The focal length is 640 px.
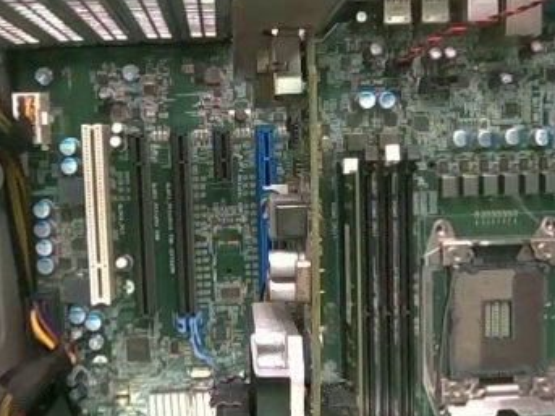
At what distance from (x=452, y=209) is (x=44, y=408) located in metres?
0.213

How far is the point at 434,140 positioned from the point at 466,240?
0.174 ft

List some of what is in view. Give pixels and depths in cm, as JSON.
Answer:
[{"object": "gpu", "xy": [279, 366], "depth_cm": 13.6}, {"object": "motherboard", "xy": [489, 138], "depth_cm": 31.8}, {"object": "processor socket", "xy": [500, 318], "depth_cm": 32.9}]

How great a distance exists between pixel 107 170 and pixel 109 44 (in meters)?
0.060

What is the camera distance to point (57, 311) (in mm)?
300

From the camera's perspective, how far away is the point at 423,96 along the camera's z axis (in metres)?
0.318

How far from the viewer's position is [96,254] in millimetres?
299

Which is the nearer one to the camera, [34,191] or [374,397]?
[34,191]

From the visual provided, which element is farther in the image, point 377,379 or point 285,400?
point 377,379

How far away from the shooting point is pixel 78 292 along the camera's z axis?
306mm

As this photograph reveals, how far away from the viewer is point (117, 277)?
0.308 m

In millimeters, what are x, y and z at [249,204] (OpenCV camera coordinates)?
(-14, -2, 314)

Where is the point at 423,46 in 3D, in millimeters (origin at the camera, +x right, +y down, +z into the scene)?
(71, -79, 316)

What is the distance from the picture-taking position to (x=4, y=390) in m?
0.244

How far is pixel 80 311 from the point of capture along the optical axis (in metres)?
0.305

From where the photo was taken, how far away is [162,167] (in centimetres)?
30.9

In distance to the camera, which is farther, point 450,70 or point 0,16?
point 450,70
